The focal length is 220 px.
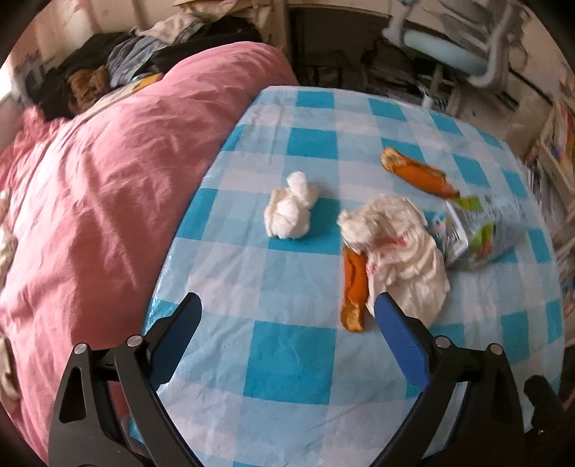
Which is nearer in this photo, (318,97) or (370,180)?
(370,180)

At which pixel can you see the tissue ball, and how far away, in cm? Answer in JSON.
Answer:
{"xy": [289, 216], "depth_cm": 16.5}

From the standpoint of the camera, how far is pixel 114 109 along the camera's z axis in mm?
271

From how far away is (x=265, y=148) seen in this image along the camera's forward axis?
228 millimetres

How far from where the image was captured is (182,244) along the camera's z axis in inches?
6.76

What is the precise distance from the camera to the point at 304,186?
0.18 m

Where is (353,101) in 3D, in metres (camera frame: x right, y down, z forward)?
(0.103, -0.203, 0.284)

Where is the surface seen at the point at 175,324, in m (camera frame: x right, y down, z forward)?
(-0.047, 0.038, 0.080)

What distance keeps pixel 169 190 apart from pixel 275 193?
103 millimetres

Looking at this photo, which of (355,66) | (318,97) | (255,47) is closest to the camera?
(318,97)

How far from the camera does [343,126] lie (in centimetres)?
24.8

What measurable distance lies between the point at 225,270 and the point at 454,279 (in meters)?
0.19

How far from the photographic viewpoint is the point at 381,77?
36.04 inches

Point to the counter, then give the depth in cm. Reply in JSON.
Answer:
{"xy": [287, 359], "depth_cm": 12.7}

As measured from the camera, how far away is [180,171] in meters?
0.20

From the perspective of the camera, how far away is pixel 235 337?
135mm

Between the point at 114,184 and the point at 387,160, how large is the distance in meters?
0.28

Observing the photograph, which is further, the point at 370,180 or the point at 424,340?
the point at 370,180

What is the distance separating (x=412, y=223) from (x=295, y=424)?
0.16m
